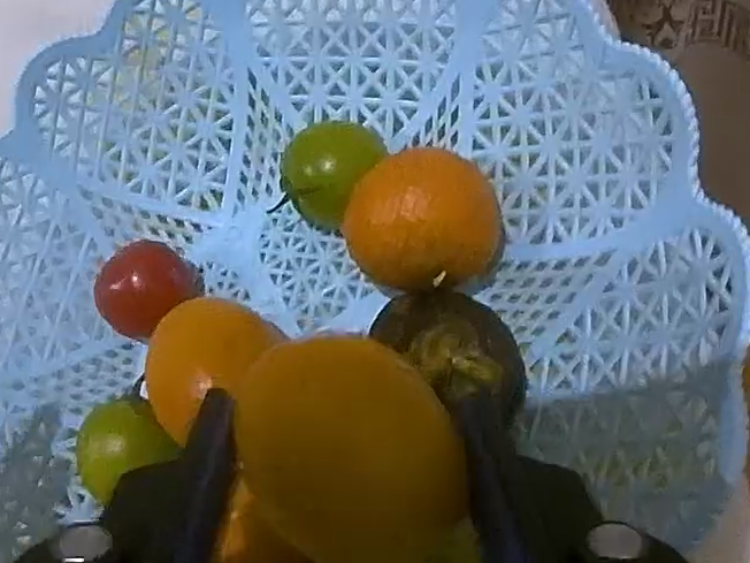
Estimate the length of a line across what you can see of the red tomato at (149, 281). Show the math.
Physical size ≈ 2.9 cm
Edges: (105, 319), (181, 254)
Size in pixels = √((181 − 105)² + (319 − 254)²) = 100 px
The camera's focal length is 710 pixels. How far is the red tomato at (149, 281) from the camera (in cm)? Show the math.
Distance = focal length × physical size ÷ size in pixels = 710 × 2.9 ÷ 100 = 20.6 cm
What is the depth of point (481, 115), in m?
0.19
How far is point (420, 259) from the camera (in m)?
0.17
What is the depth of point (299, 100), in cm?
21.3
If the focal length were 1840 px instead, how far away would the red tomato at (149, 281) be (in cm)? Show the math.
Distance = focal length × physical size ÷ size in pixels = 1840 × 2.9 ÷ 100 = 53.4 cm
